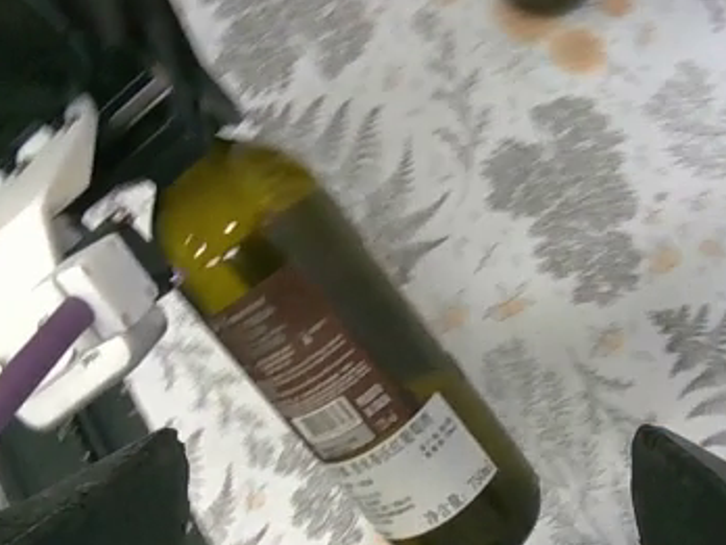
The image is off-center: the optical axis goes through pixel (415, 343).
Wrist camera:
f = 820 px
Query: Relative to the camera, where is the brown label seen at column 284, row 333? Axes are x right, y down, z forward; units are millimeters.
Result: [-49, -4, 310]
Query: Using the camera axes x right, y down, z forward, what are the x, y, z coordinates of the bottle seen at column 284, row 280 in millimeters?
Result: [-49, -23, 306]
